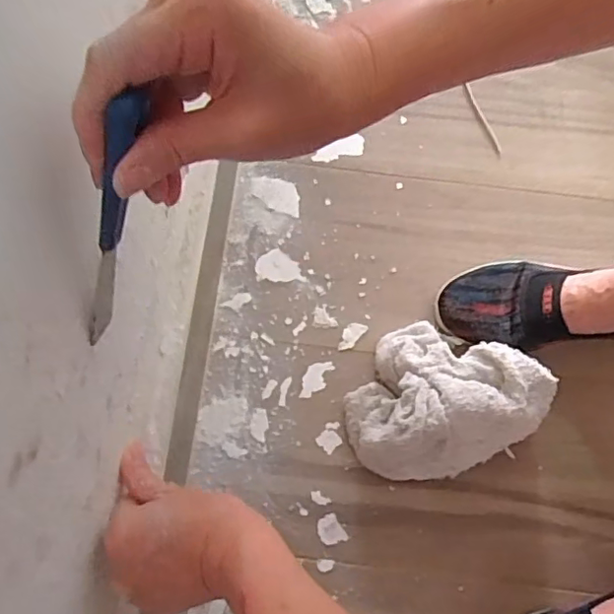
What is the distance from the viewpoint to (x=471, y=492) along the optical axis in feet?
1.735

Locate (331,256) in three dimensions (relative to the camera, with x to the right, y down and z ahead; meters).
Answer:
(0.026, -0.053, 0.591)

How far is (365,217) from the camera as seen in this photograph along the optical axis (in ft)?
1.976

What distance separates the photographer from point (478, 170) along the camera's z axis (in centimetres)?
62.1

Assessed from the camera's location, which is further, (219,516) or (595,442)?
(595,442)

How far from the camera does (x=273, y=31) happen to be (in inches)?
8.46

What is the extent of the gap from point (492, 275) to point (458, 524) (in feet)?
0.803

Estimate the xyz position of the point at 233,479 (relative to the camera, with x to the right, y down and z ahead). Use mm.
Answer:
(-70, 164, 522)

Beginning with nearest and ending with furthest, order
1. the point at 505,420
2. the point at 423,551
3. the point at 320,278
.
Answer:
the point at 505,420 < the point at 423,551 < the point at 320,278

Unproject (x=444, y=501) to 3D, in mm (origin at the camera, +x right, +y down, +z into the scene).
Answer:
(132, 185, 525)

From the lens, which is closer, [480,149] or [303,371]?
[303,371]

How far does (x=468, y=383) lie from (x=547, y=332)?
10.1 centimetres

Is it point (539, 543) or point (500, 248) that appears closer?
point (539, 543)

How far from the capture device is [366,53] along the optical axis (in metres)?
0.243

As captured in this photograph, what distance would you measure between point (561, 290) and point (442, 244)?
0.434 ft

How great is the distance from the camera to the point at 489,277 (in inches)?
22.02

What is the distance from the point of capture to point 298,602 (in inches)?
10.69

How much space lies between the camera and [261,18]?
21.2 centimetres

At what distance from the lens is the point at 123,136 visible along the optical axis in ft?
0.727

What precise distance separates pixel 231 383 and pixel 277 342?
0.062 metres

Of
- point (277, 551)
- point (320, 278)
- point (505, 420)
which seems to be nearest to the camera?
point (277, 551)

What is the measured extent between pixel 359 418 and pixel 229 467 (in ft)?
0.437

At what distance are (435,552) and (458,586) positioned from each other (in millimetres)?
36
